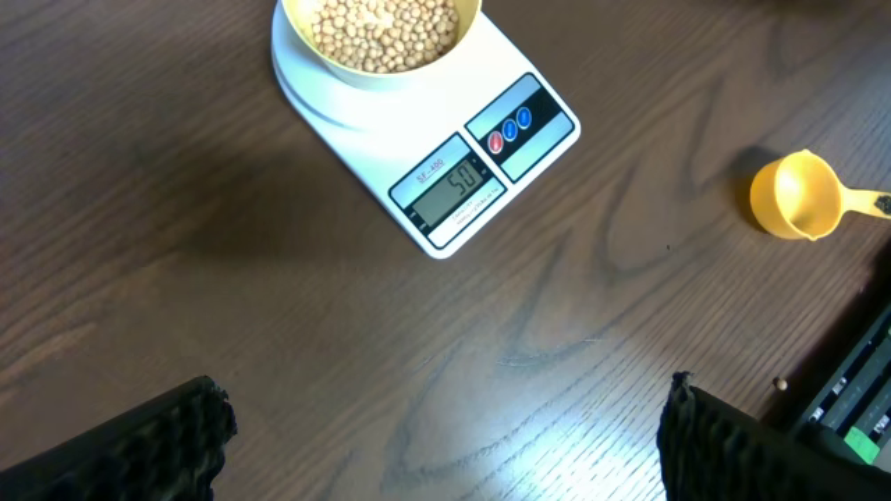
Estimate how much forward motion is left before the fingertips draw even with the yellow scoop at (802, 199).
~0.264 m
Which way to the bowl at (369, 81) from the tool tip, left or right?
left
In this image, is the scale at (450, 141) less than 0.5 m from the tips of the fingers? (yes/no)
yes
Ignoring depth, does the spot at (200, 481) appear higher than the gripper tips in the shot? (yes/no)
no
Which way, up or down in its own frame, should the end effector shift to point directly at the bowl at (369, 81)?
up
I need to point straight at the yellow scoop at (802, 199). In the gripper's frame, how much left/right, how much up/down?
right by 0.278 m; down by 0.046 m
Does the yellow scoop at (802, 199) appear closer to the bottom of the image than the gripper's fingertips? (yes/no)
no
